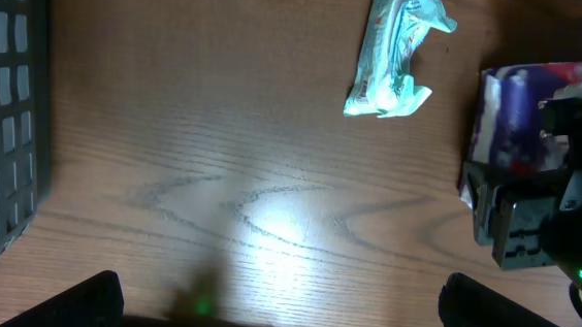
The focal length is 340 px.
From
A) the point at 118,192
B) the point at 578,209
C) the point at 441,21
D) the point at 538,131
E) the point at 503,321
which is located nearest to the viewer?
the point at 503,321

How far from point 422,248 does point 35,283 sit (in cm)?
44.2

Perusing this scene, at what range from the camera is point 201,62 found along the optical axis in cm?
30.3

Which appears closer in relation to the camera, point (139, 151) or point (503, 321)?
point (503, 321)

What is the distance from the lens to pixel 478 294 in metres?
0.080

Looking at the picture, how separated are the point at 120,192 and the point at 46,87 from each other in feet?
0.386

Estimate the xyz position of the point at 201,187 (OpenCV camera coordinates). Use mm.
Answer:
(-91, 24, 340)

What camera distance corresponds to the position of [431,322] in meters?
0.407

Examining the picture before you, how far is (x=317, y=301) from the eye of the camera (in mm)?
390

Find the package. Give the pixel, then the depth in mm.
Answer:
(514,122), 299 mm

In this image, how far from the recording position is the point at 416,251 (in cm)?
37.4

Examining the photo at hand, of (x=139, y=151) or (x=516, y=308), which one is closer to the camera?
(x=516, y=308)

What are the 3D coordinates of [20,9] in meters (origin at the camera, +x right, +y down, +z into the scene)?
(-0.197, -0.112, 0.237)

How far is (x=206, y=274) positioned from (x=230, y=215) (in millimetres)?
81

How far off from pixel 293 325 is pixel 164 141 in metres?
0.263

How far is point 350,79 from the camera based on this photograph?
0.313 metres

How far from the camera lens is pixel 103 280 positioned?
0.087 metres

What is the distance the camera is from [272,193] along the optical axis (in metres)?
0.345
